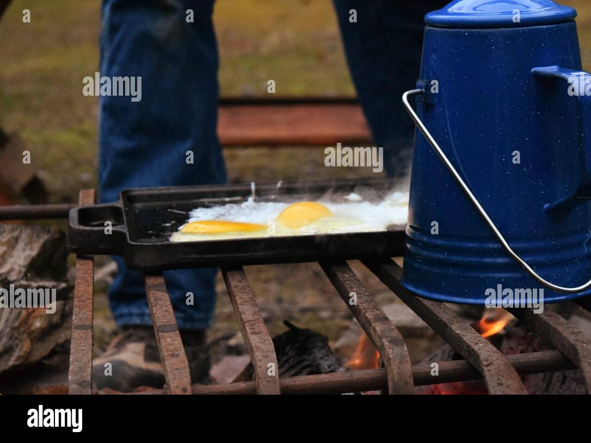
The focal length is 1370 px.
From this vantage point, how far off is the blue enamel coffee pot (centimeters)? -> 109.3 cm
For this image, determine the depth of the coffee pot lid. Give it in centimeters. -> 109.4 cm
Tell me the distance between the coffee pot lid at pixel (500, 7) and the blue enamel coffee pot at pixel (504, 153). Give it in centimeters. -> 11.6 cm
